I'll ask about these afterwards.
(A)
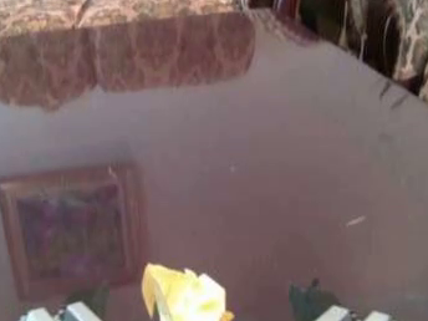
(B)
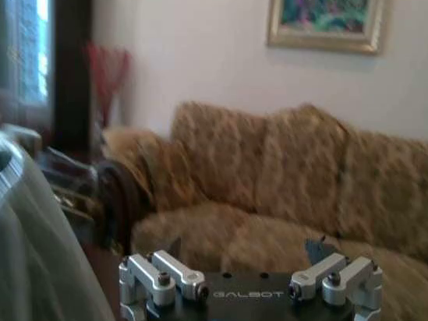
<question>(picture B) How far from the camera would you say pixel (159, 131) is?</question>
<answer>~2401 mm</answer>
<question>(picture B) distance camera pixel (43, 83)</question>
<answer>~2439 mm</answer>
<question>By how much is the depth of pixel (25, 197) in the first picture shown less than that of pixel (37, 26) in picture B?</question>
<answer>2071 mm</answer>
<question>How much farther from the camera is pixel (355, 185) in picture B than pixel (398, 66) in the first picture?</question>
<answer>487 mm</answer>
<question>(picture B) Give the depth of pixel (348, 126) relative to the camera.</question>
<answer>~1821 mm</answer>
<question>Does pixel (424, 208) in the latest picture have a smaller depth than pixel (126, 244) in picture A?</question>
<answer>No</answer>
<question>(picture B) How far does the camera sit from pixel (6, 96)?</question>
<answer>~2639 mm</answer>
